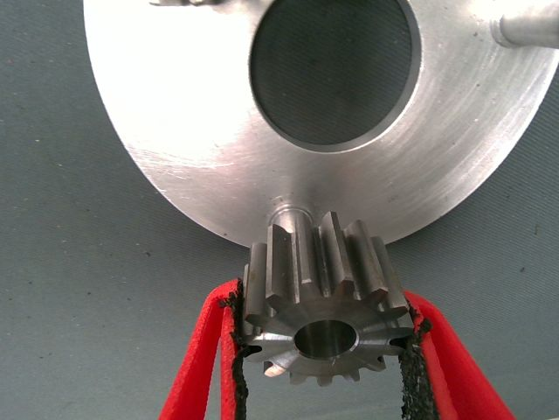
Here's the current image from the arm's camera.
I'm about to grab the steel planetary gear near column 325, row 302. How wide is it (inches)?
Around 1.5 inches.
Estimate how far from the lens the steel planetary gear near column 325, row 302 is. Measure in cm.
Around 7.4 centimetres.
